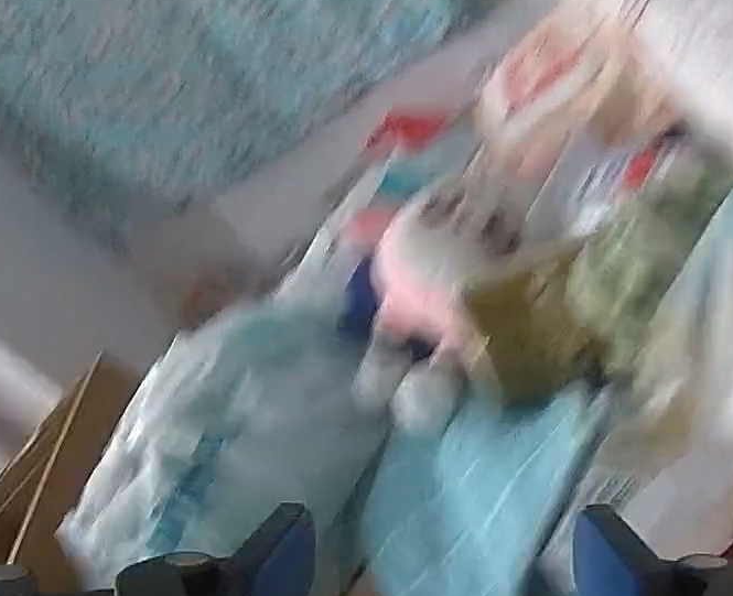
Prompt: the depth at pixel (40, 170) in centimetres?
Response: ~209 centimeters

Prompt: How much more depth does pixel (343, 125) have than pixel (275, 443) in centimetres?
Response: ~163 centimeters

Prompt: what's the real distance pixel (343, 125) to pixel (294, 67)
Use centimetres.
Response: ~19 centimeters

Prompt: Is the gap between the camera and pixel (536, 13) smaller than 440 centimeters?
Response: yes

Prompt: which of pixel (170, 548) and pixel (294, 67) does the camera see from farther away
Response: pixel (294, 67)

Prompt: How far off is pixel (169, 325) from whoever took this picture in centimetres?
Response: ~220 centimeters

